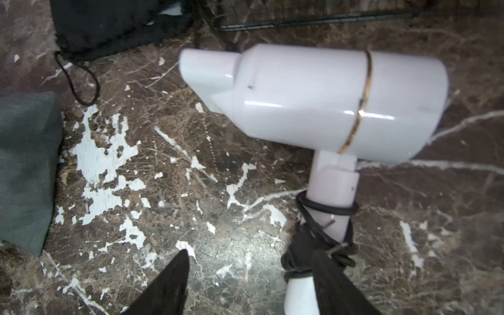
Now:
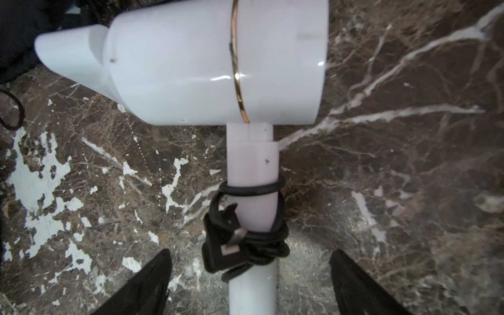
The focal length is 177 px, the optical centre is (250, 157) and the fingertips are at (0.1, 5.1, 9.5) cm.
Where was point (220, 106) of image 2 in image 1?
[325, 137]
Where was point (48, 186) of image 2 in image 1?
[112, 163]
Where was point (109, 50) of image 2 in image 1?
[250, 77]
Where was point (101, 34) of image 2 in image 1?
[238, 59]
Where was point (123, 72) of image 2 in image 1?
[257, 97]
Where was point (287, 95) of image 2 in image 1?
[391, 144]
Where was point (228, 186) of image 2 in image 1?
[310, 201]
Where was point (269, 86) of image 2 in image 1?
[379, 134]
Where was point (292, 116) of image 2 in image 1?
[382, 157]
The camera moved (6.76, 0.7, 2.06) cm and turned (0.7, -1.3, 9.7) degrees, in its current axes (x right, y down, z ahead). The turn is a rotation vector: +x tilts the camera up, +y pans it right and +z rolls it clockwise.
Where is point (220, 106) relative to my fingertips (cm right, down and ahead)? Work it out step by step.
In image 1: (325, 137)
Lens distortion: small
Without the rotation = (325, 137) rotated by (-0.7, 1.3, -9.7) degrees = (325, 126)
Shift in x = 325 - 220 = 105 px
Pixels from centre = 325 - 250 = 75 px
Depth = (focal length * move right - pixels from centre * move ahead) / shift = (177 * 6.76 - 75 * 2.06) / 105 = (1196.52 - 154.5) / 105 = 1042.02 / 105 = 9.9 cm
Right of the camera: about -1.7 cm
Down from the camera: about -2.7 cm
Offset = (right, down, depth) - fingertips = (-1.7, -2.7, 9.9) - (0.1, 5.1, 9.5) = (-1.8, -7.8, 0.4) cm
Between the fingers? no
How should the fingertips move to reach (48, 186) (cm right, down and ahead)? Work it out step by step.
In image 1: (112, 163)
Lens distortion: small
Without the rotation = (112, 163) rotated by (-0.7, 1.3, -9.7) degrees = (121, 188)
Shift in x = 121 - 48 = 73 px
Pixels from centre = 121 - 250 = -129 px
Depth = (focal length * move right - pixels from centre * move ahead) / shift = (177 * 6.76 - (-129) * 2.06) / 73 = (1196.52 - (-265.74)) / 73 = 1462.26 / 73 = 20.0 cm
Right of the camera: about -22.9 cm
Down from the camera: about 3.0 cm
Offset = (right, down, depth) - fingertips = (-22.9, 3.0, 20.0) - (0.1, 5.1, 9.5) = (-23.0, -2.1, 10.5) cm
Between the fingers? no
